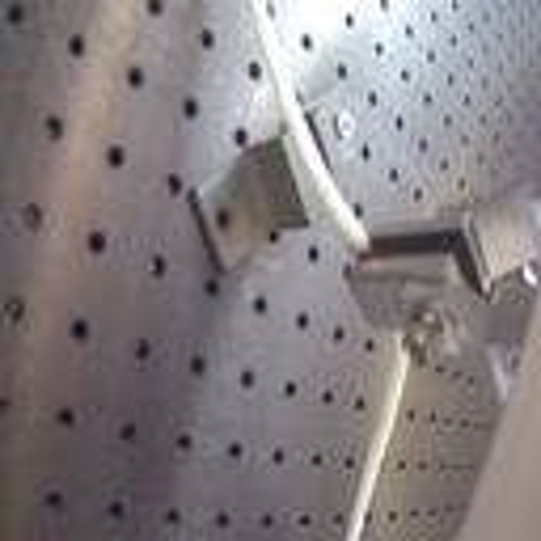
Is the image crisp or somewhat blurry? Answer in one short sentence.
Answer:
The image is somewhat blurry.
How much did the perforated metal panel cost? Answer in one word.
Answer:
Unknown
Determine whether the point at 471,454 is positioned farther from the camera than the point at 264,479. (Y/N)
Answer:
Y
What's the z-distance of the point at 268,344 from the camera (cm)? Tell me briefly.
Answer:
Depth: 19.8 centimeters.
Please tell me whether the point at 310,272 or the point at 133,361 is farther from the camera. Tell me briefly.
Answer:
The point at 310,272 is the more distant one.
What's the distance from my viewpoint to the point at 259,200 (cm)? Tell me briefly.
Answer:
Estimated at 18.9 centimeters.
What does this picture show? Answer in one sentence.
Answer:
A grey metal surface with rows of small holes has a bent metal bracket on it, with white cabling and a metal fixture in front.
